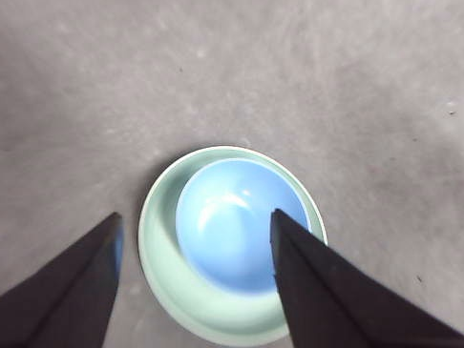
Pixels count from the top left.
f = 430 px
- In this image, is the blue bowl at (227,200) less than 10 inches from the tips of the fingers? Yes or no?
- No.
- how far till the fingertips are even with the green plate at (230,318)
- About 224 millimeters.
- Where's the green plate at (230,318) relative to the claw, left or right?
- Right.
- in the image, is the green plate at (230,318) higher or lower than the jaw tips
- Lower.
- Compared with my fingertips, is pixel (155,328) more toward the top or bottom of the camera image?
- Bottom.
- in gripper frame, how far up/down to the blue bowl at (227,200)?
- Down by 181 millimeters.
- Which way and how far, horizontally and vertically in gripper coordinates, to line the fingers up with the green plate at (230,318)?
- Right by 31 millimeters; down by 259 millimeters.
